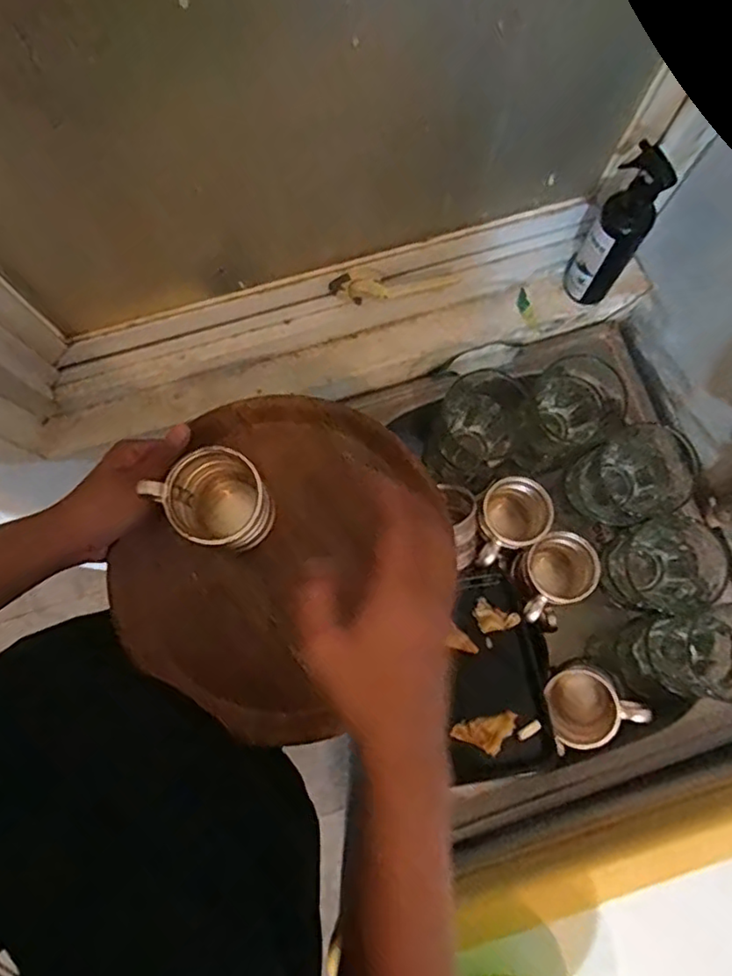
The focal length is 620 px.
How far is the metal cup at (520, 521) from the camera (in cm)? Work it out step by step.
Endpoints: (538, 483), (479, 566)
True size: about 11.8 cm
Size in the image = sqrt((538 - 479)^2 + (566 - 483)^2) = 102 px
Distance from the camera = focal length * true size / size in the image = 620 * 11.8 / 102 = 71.7 cm
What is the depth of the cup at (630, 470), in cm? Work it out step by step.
Endpoints: (568, 501), (691, 453)
True size: about 14.2 cm
Size in the image = sqrt((691 - 568)^2 + (501 - 453)^2) = 132 px
Distance from the camera = focal length * true size / size in the image = 620 * 14.2 / 132 = 66.7 cm
